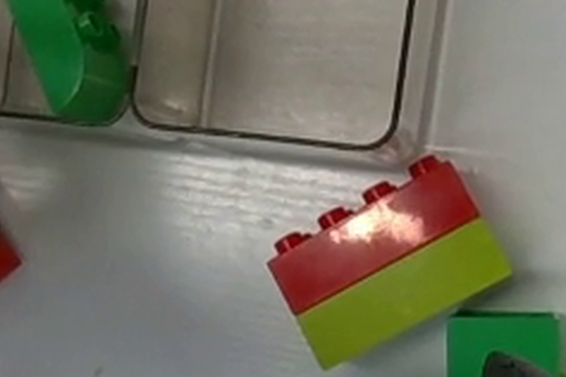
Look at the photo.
Operator: Would a 0.78 centimeters gap between the fingers be too small for the yellow-green brick at (459, 263)?
(a) Yes (b) No
Robot: a
Operator: Would the yellow-green brick at (459, 263) need to be nudged right or left to be horizontally centred in the image?
(a) right (b) left
Robot: b
